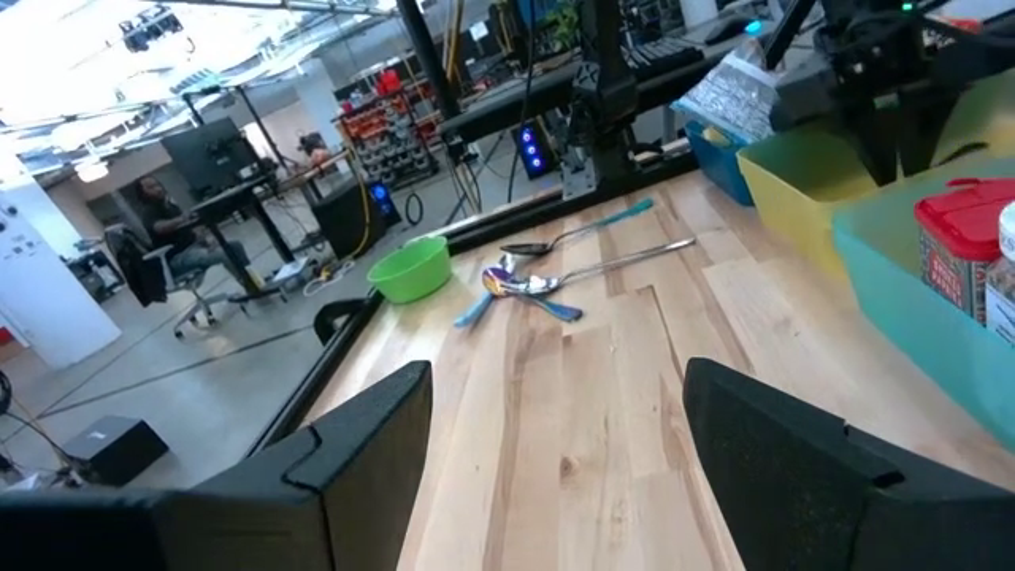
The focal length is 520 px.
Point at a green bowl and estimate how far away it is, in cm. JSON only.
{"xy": [409, 275], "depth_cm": 68.4}
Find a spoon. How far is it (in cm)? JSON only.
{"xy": [536, 248], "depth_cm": 66.5}
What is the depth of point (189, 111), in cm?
475.3
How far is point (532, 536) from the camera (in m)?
0.29
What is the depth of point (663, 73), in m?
1.11
